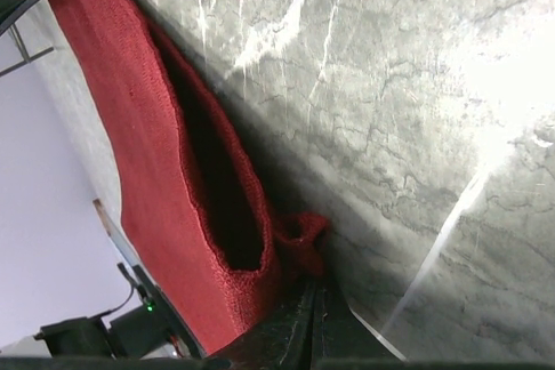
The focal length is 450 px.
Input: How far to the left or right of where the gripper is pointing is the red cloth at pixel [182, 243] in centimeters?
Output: Looks like 8.2 centimeters to the left.
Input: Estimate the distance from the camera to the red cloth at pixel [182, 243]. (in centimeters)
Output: It's about 25.6 centimeters away.
